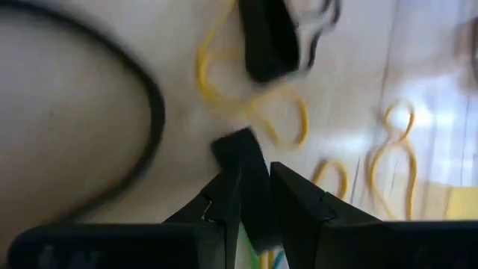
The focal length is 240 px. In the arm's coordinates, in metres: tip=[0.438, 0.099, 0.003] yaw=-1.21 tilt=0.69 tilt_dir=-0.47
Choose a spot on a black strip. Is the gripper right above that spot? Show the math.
Black strip: pixel (237, 150)
Spot straight below the gripper: (259, 174)
Offset right in the picture ≈ -0.010 m
Offset up in the picture ≈ 0.011 m
Picture right, in the arm's axes = (cos(yaw), sin(yaw)) = (cos(-1.21), sin(-1.21)) = (0.353, -0.936)
Picture up, in the arm's axes = (-sin(yaw), cos(yaw)) = (0.936, 0.353)
Move = offset right × picture right + offset up × picture up = -0.010 × (0.353, -0.936) + 0.011 × (0.936, 0.353) = (0.007, 0.013) m
Goal = tip + move = (0.438, 0.099) + (0.007, 0.013) = (0.445, 0.112) m
Distance to move = √(0.007² + 0.013²) = 0.015 m
Lined up (within 0.02 m)? 0.015 < 0.02, so yes
